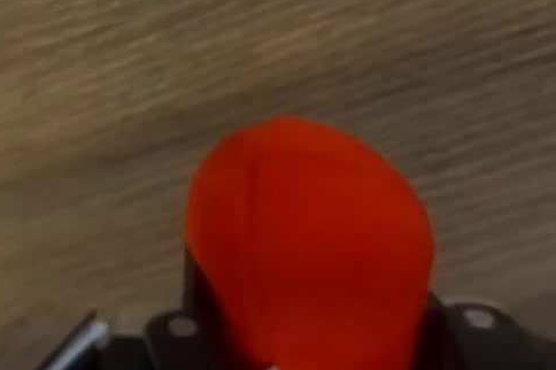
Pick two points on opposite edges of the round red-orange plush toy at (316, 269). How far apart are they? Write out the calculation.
Physical span ≈ 3.7 cm
Edges: (222, 311), (427, 221)
Span in pixels = sqrt((427 - 222)^2 + (311 - 221)^2) = 224 px
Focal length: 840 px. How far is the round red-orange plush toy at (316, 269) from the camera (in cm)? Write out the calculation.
Distance = focal length * physical span / span in pixels = 840 * 3.7 / 224 = 13.9 cm
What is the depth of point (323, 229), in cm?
13.6
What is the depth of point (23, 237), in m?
0.22
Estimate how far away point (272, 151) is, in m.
0.14
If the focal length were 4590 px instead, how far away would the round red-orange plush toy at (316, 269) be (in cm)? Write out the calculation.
Distance = focal length * physical span / span in pixels = 4590 * 3.7 / 224 = 75.8 cm
